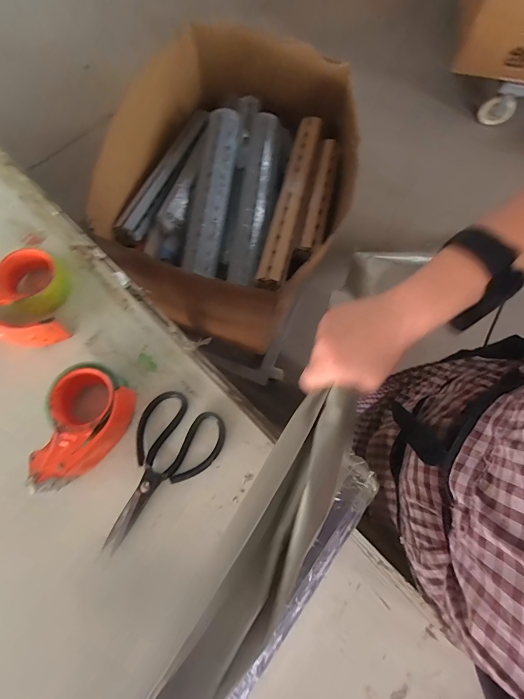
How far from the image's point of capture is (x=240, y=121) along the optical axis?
110.7 cm

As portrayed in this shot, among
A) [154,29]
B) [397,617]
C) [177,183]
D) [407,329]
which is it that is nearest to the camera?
[407,329]

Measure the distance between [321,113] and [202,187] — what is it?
0.46 m

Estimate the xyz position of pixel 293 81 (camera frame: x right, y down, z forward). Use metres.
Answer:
(0.094, -0.805, 1.059)

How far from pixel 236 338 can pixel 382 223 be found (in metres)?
1.11

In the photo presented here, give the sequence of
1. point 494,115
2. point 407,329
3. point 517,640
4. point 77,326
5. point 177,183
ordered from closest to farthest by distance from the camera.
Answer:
1. point 517,640
2. point 407,329
3. point 77,326
4. point 177,183
5. point 494,115

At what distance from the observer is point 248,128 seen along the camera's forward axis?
1.12 meters

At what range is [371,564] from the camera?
447 millimetres

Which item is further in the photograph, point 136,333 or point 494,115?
point 494,115

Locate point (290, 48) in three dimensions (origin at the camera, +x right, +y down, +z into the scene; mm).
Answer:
(80, -857, 1003)

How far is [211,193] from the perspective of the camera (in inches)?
39.98

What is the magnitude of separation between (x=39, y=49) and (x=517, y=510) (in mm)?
2823

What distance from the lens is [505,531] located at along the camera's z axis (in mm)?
237

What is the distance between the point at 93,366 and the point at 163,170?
0.84 m

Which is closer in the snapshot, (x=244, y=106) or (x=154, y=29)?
(x=244, y=106)

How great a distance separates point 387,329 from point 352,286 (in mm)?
987

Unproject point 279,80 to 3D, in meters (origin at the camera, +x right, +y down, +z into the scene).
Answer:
(0.052, -0.814, 1.065)

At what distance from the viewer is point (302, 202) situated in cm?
100.6

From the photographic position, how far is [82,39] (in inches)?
75.98

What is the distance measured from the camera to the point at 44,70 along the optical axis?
2.04 meters

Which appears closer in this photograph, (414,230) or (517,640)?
(517,640)

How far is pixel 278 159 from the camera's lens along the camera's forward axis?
1106 mm

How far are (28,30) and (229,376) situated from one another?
7.226ft
